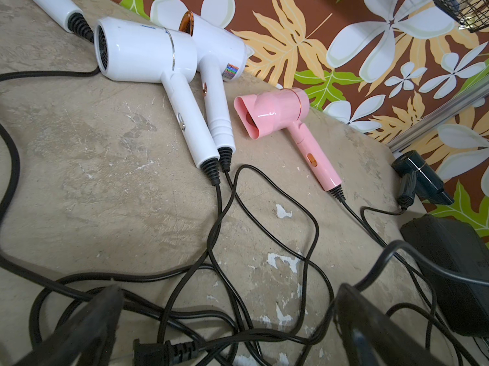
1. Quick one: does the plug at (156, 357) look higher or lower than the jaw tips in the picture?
lower
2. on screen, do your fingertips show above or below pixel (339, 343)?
above
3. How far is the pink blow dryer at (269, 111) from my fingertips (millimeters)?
294 mm
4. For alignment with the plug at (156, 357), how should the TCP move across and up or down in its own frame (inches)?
2.0 in to the left; 3.3 in down
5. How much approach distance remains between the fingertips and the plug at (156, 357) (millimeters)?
18 mm
